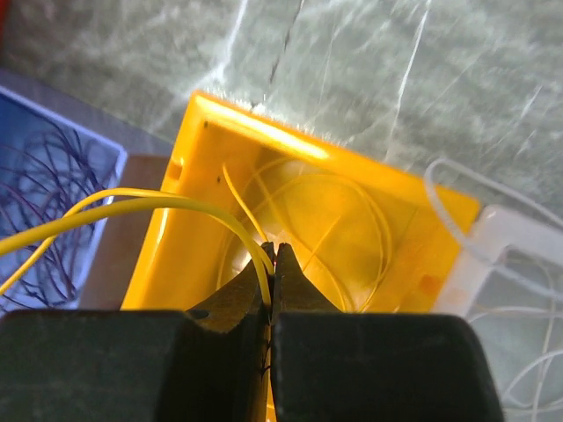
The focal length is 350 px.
| 3D distance between the surface at column 505, row 239 and the surface at column 373, row 69 (centimetres) | 12.4 |
| the surface at column 278, row 100 z-depth (centimetres) | 21.4 |
| depth order the surface at column 505, row 239 vs the surface at column 373, row 69 - farther | surface at column 373, row 69 |
| the surface at column 408, row 350 distance from lens (centimetres) | 3.1 |
| camera depth of the surface at column 39, row 176 (centimetres) | 26.0 |
| depth of the surface at column 175, row 396 (centimetres) | 3.3 |
| the surface at column 278, row 100 → the surface at column 408, row 350 length (centimetres) | 20.0 |
